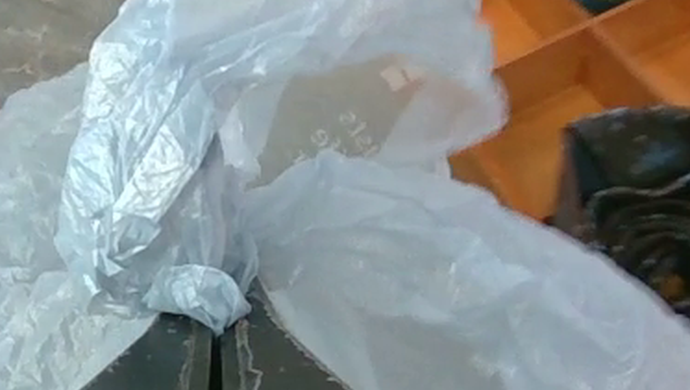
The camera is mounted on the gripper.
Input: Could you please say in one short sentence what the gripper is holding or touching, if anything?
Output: It appears to be holding a gathered part of a thin, translucent whitish plastic bag or sheet.
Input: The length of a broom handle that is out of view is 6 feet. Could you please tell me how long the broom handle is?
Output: It is 6 feet long.
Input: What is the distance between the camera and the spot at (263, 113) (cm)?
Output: 12.8 centimetres
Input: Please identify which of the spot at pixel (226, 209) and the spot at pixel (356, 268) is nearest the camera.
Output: the spot at pixel (226, 209)
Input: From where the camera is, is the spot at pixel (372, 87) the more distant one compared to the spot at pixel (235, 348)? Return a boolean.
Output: true
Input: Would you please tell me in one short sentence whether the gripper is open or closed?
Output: The gripper looks nearly closed, with only a narrow gap between its dark fingers.
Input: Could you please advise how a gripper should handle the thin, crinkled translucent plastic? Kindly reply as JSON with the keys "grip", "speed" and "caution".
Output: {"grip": "pinch a gathered fold of the plastic", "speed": "slow", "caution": "avoid snagging or tearing the thin film"}
